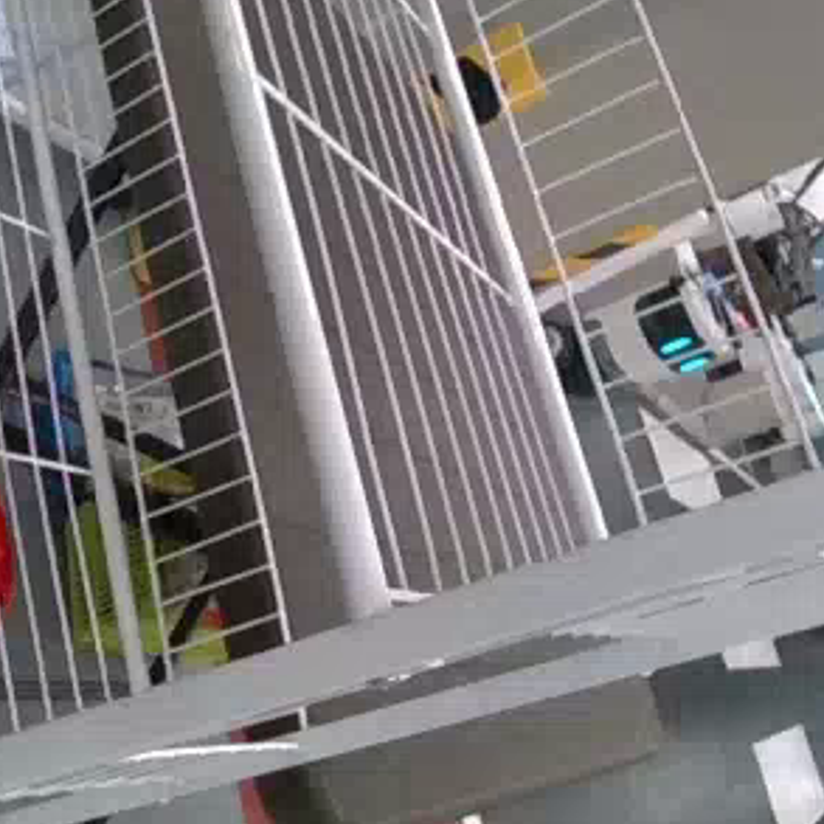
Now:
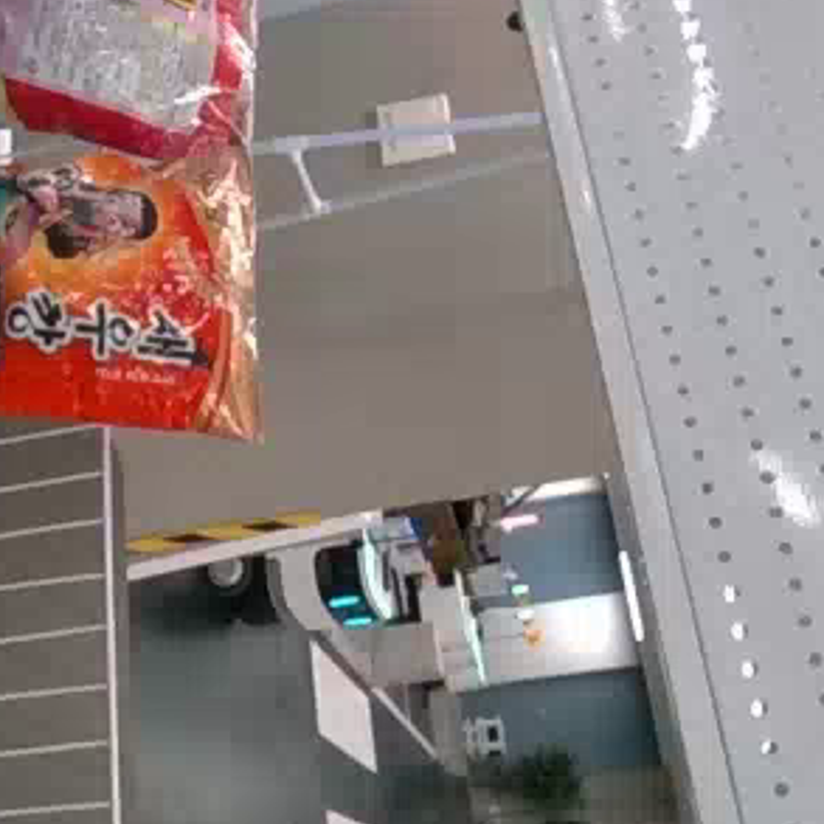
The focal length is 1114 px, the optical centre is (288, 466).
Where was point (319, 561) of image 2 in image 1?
[640, 311]
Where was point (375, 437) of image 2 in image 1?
[706, 119]
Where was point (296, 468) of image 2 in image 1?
[625, 178]
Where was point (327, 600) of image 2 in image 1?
[658, 348]
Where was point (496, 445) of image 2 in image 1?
out of view
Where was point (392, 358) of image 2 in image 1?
[716, 17]
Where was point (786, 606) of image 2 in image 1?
out of view
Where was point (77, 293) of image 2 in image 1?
out of view
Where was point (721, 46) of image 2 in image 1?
out of view
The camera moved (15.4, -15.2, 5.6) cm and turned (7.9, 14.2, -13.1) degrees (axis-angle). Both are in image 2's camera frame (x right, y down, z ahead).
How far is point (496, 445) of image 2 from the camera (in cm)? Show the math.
Same point in image 1: out of view, so can't triangulate
Depth ≈ 211.0 cm
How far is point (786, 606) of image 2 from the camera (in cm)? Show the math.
Same point in image 1: out of view, so can't triangulate
Depth ≈ 45.7 cm
